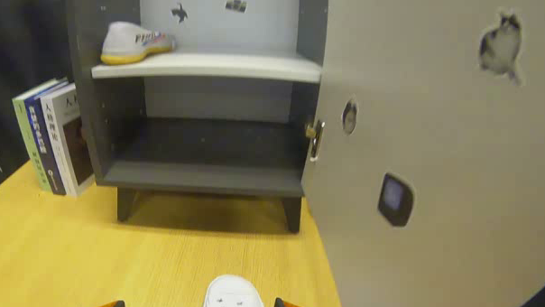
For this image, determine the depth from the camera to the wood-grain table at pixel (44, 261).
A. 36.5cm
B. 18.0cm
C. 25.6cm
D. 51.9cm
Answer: A.
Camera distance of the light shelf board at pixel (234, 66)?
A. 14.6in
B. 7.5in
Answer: A.
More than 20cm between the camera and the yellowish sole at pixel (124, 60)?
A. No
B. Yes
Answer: B.
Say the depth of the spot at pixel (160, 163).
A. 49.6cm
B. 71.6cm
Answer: A.
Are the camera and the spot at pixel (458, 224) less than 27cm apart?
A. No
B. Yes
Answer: B.
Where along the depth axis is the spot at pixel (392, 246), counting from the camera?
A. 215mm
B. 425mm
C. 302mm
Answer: A.
